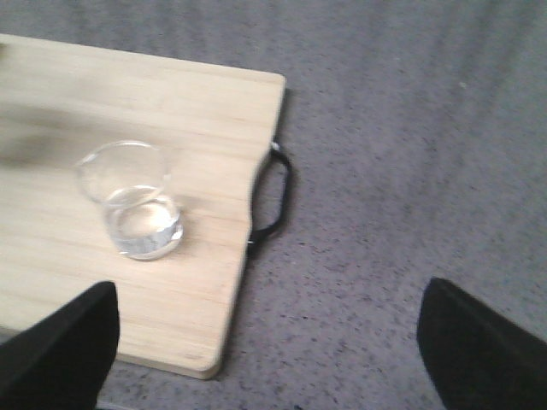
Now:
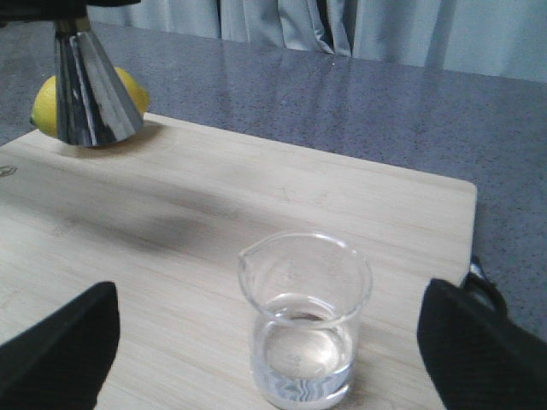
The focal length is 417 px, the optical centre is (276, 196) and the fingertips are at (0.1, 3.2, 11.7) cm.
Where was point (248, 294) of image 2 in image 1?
[89, 195]
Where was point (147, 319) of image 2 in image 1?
[28, 220]
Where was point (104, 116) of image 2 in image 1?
out of view
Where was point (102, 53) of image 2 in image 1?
out of view
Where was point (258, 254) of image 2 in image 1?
[94, 163]
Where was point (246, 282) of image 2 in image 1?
[86, 185]
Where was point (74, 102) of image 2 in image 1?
out of view
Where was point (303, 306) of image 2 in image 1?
[136, 193]
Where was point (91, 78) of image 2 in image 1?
out of view
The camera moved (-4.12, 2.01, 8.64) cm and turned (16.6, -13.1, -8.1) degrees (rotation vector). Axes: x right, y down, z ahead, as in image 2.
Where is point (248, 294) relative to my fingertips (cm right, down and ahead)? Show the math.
In image 1: (89, 195)
Lens distortion: small
Corrected for the turn = (89, 195) rotated by (-16.6, 13.1, 8.1) degrees = (184, 296)
Shift in x = 184 - 248 = -64 px
Pixels from centre = 184 - 276 = -92 px
Depth = (focal length * move right - pixels from centre * move ahead) / shift = (417 * (-4.12) - (-92) * 8.64) / (-64) = (-1718.04 - (-794.88)) / (-64) = -923.16 / (-64) = 14.4 cm
Right of the camera = (x - centre x) * depth / focal length = (248 - 276) * 14.4 / 417 = -1.0 cm
Down from the camera = (y - centre y) * depth / focal length = (294 - 196) * 14.4 / 417 = 3.4 cm
Offset = (right, down, depth) - fingertips = (-1.0, 3.4, 14.4) - (0.1, 3.2, 11.7) = (-1.1, 0.2, 2.7) cm
Between the fingers? no
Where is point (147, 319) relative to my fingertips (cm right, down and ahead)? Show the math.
In image 1: (28, 220)
Lens distortion: small, but the parallax is too slight for a reliable depth
Depth by eye ~ 21.1 cm
Right of the camera = (x - centre x) * depth / focal length = (147 - 276) * 21.1 / 417 = -6.5 cm
Down from the camera = (y - centre y) * depth / focal length = (319 - 196) * 21.1 / 417 = 6.2 cm
Offset = (right, down, depth) - fingertips = (-6.5, 6.2, 21.1) - (0.1, 3.2, 11.7) = (-6.6, 3.0, 9.4) cm
Between the fingers? no
